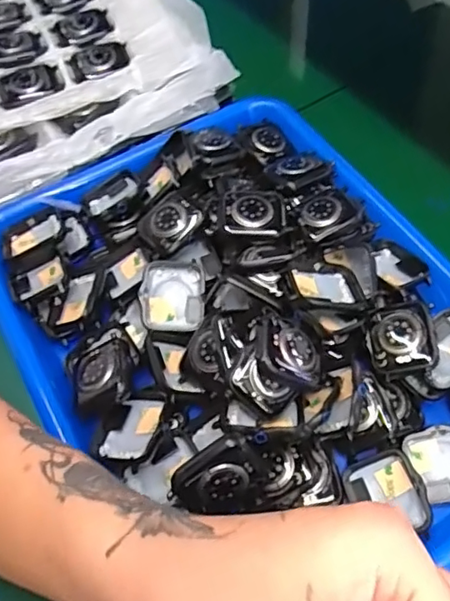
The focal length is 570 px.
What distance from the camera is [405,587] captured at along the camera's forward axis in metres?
0.16

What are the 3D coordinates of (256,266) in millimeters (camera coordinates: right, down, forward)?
(19, -20, 336)

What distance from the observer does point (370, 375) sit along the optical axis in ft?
1.03

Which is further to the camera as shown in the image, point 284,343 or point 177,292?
point 177,292

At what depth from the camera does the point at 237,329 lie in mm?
311

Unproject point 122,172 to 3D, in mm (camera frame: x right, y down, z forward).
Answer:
(-72, -91, 412)

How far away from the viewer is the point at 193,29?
0.44 metres

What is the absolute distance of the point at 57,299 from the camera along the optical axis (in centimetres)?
37.3

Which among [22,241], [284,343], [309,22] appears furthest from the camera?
[309,22]

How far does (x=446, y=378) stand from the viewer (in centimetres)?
30.9

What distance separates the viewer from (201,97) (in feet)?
1.39

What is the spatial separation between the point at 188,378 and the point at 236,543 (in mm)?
158

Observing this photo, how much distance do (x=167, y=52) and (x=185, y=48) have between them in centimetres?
1.4

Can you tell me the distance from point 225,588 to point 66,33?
0.44 metres

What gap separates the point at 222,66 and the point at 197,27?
1.58 inches

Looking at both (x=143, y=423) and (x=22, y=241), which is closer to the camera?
(x=143, y=423)

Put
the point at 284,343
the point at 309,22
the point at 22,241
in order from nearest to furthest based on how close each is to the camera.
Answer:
the point at 284,343, the point at 22,241, the point at 309,22

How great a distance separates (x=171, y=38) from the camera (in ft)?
1.41

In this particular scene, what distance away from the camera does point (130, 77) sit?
42.1 cm

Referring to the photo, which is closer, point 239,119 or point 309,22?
point 239,119

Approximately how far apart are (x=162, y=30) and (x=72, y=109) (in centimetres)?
9.3

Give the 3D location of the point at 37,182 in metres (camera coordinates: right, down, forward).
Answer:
(-0.126, -0.081, 0.397)

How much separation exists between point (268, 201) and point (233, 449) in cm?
15.6
